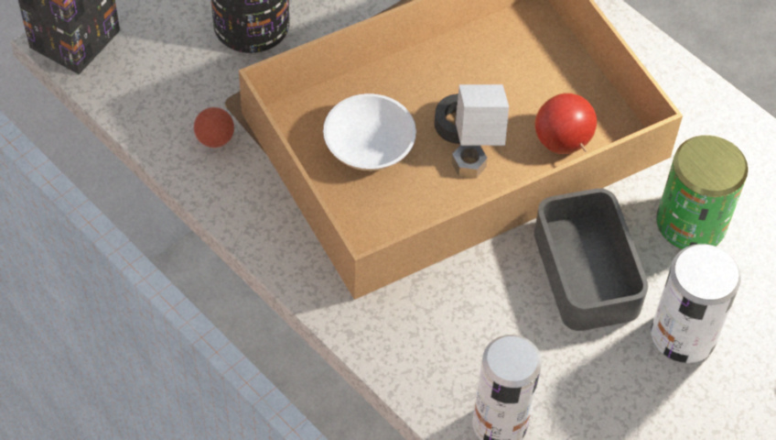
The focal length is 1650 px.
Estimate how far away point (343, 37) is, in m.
1.750
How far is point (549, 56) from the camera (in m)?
1.825
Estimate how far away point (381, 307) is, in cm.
164.9
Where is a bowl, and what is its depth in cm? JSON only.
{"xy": [369, 132], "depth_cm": 175.7}
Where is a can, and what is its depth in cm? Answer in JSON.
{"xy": [506, 389], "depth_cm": 146.3}
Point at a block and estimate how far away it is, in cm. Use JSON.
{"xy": [481, 115], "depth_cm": 169.0}
